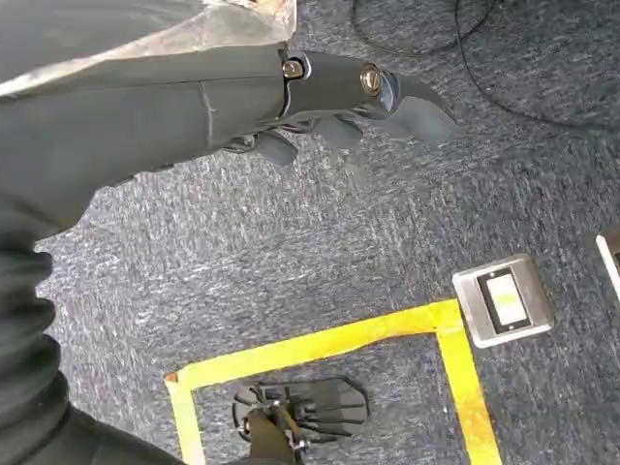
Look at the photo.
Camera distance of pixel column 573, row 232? 59.1 centimeters.
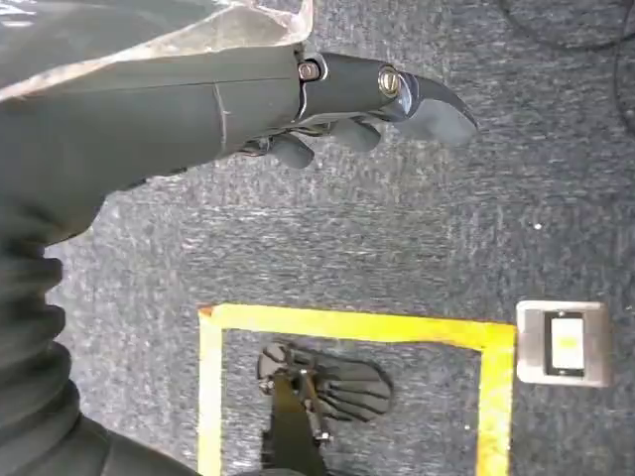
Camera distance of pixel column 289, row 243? 74.2 centimeters.
